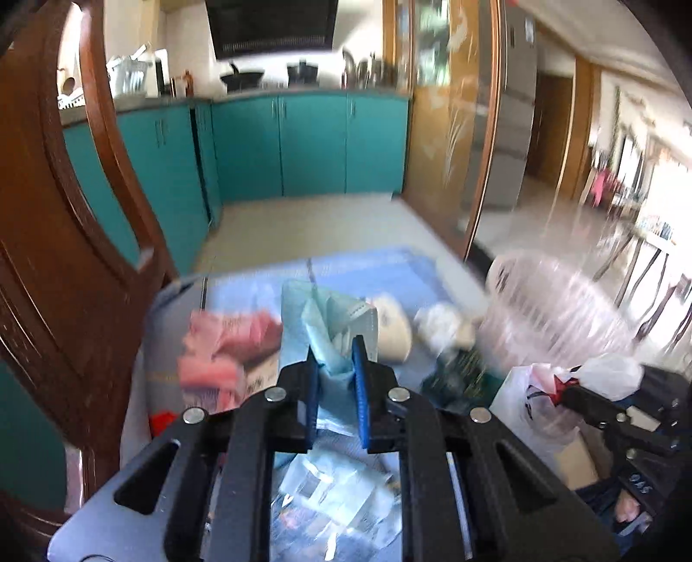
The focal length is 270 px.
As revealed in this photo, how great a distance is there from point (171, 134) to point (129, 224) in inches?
32.17

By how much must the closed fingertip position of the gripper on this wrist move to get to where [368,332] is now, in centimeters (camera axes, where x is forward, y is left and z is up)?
(0.2, -1.7, 0.7)

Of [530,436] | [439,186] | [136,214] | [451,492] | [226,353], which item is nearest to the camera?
[451,492]

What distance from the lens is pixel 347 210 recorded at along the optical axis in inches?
64.33

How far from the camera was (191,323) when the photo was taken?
10.51 inches

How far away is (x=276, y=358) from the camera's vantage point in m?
0.256

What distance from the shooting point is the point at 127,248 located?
1.877 feet

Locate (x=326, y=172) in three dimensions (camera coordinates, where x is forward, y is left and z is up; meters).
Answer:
(1.634, 0.056, 0.688)

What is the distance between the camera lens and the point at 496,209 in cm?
183.8

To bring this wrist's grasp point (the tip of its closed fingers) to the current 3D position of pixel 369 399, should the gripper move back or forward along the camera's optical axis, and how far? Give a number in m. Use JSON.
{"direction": "back", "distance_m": 0.055}

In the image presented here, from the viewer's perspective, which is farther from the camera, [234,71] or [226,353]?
[234,71]

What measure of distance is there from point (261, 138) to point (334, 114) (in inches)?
18.57

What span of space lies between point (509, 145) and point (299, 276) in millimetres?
2011

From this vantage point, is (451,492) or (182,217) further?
(182,217)

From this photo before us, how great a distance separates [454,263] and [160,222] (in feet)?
4.223

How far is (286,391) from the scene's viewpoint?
0.262 ft

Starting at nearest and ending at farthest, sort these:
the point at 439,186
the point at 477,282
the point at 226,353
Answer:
the point at 226,353 < the point at 477,282 < the point at 439,186

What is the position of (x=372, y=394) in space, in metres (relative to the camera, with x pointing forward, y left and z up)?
(0.078, -0.012, -0.037)

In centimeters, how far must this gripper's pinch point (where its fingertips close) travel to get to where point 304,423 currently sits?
6.3

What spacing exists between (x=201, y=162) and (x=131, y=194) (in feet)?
3.607

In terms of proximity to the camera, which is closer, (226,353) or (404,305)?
(226,353)

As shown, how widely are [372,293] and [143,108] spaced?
0.881 meters

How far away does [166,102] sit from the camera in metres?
0.670

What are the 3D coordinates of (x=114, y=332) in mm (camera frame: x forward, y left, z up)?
(178, 204, -50)

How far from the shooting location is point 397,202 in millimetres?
1796

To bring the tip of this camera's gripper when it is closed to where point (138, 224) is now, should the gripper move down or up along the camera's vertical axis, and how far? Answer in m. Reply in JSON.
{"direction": "up", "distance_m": 0.104}

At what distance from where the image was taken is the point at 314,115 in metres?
1.392
